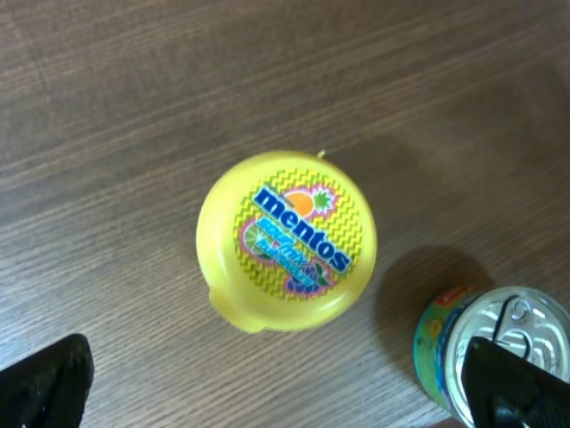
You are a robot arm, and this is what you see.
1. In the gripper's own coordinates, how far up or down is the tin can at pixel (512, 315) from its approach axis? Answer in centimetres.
5.3 cm down
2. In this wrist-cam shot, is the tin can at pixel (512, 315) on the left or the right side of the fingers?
right
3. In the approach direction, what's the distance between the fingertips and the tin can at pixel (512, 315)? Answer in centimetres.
7.9 cm
